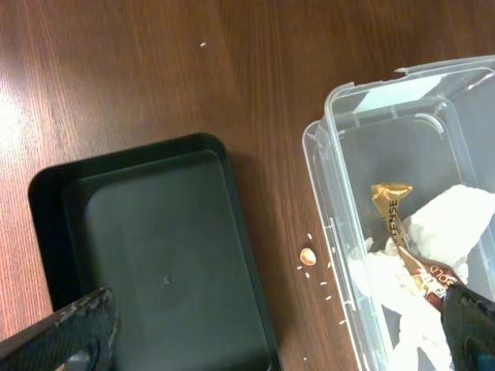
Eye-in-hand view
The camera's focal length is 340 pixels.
To line up with the black tray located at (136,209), the gripper must shift left.
Only counting the approach direction, the black tray is forward of the fingertip plane by 9 inches.
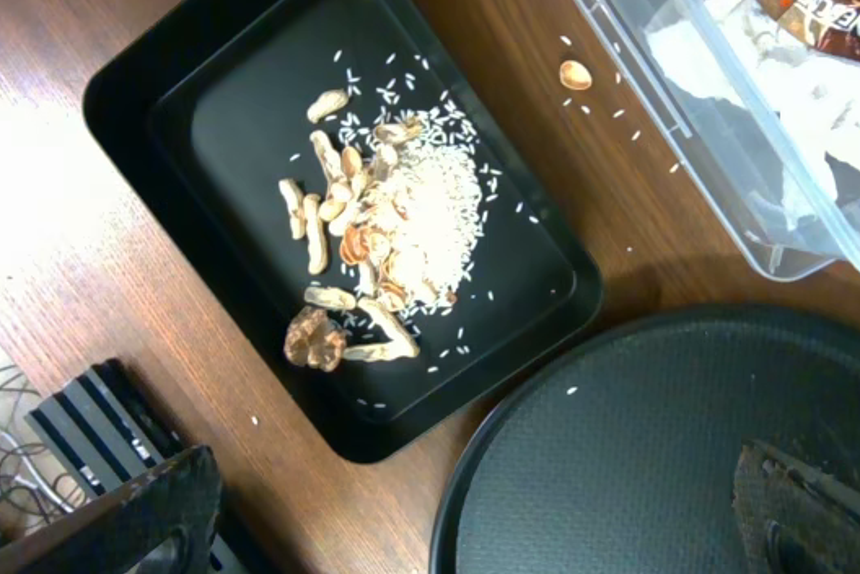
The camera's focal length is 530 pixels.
To line up with the black tray located at (199,98), the gripper must shift left.
Only counting the approach direction, the black tray located at (199,98) is forward of the fingertip plane by 11 inches.
